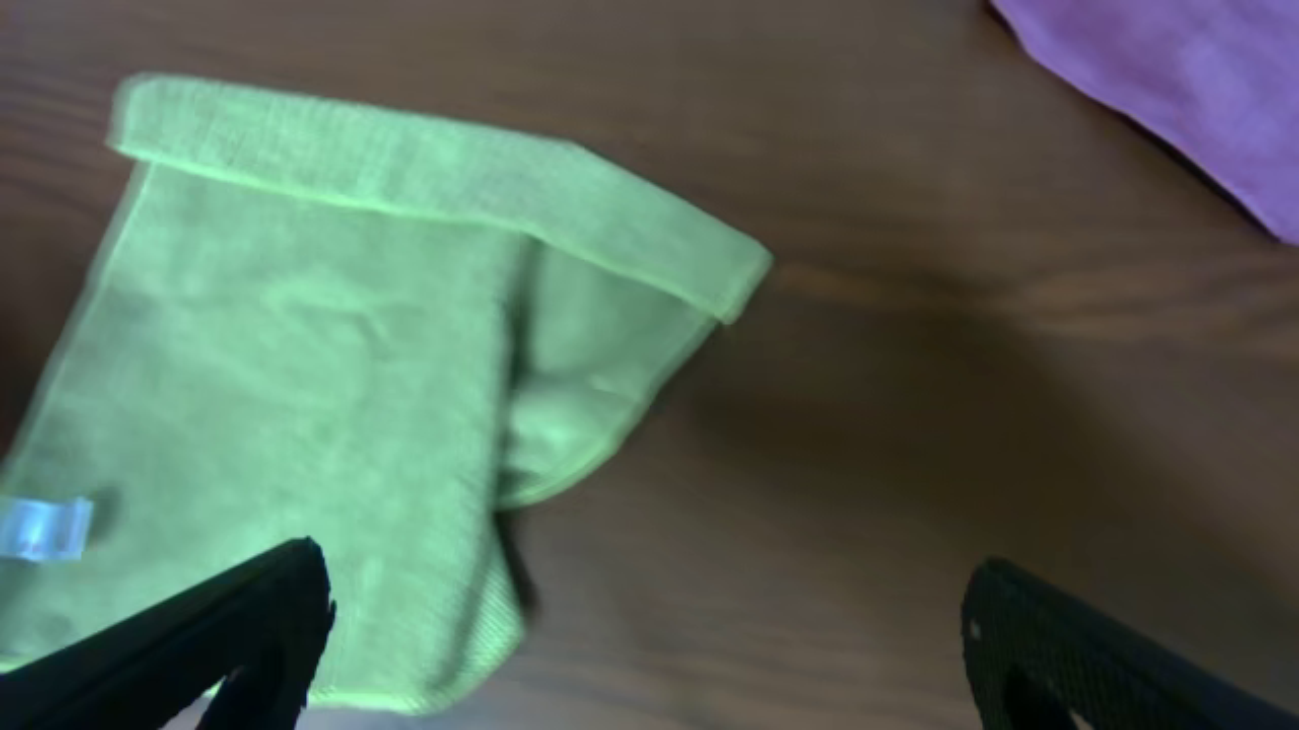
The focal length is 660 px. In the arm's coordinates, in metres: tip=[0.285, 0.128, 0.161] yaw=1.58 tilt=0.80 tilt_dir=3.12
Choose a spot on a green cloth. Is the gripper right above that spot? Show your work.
Green cloth: at (402, 301)
Spot straight below the gripper: (628, 614)
Gap right in the image ≈ -0.101 m
Gap up in the image ≈ 0.125 m
Image right, in the arm's axes = (cos(yaw), sin(yaw)) = (cos(1.58), sin(1.58)) = (-0.009, 1.000)
Image up, in the arm's axes = (-sin(yaw), cos(yaw)) = (-1.000, -0.009)
Move = gap right × image right + gap up × image up = -0.101 × (-0.009, 1.000) + 0.125 × (-1.000, -0.009) = (-0.124, -0.102) m
Target = tip + move = (0.285, 0.128) + (-0.124, -0.102) = (0.161, 0.026) m
Length of the move = √((-0.124)² + (-0.102)²) = 0.161 m
Lined up (within 0.02 m)? 0.161 ≥ 0.02, so no
